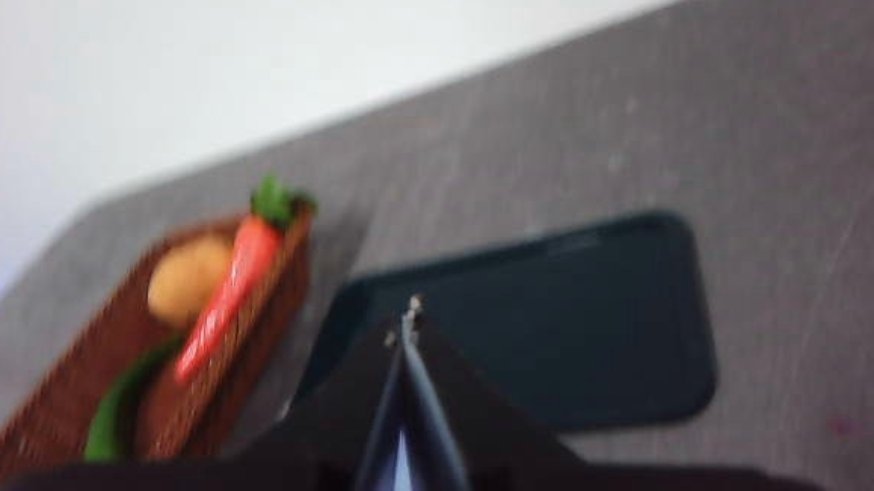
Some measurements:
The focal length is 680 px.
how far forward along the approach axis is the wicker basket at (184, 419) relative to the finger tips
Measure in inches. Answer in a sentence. The fingertips would come level with the wicker basket at (184, 419) after a forward move of 9.6in.
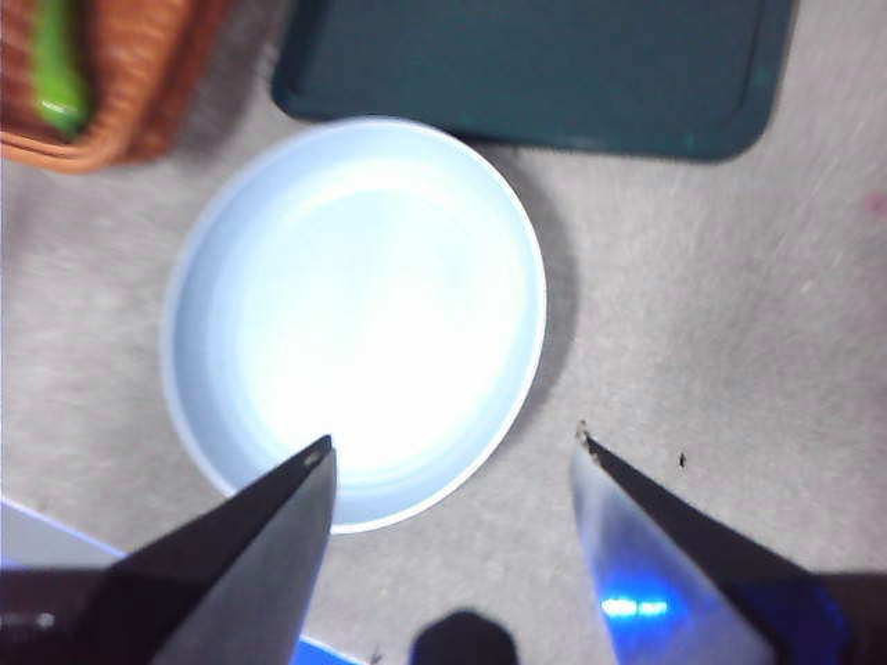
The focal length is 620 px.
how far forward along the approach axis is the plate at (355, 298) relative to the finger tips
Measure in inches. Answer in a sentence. The fingertips would come level with the plate at (355, 298) after a forward move of 8.1in.
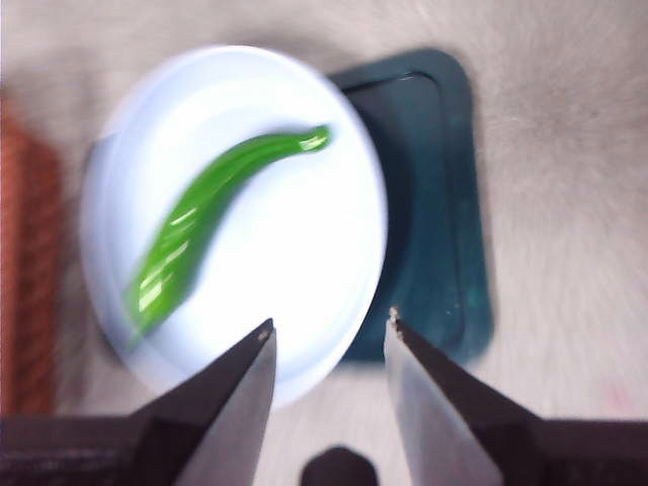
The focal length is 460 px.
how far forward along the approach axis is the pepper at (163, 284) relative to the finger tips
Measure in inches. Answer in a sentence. The fingertips would come level with the pepper at (163, 284) after a forward move of 5.5in.
